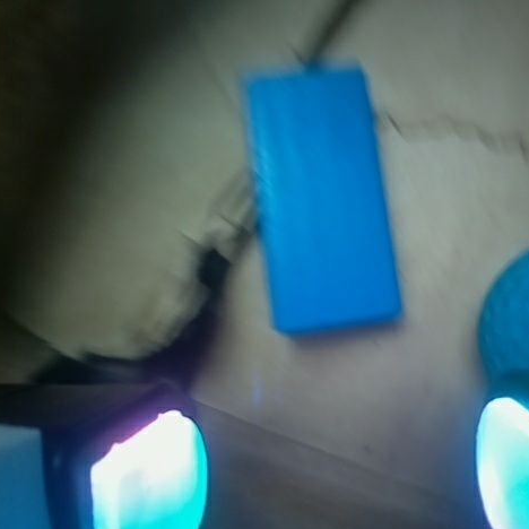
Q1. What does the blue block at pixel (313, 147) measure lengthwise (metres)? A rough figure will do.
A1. 0.06 metres

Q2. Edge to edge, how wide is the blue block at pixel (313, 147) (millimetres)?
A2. 28 millimetres

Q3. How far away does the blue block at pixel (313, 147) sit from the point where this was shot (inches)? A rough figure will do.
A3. 3 inches

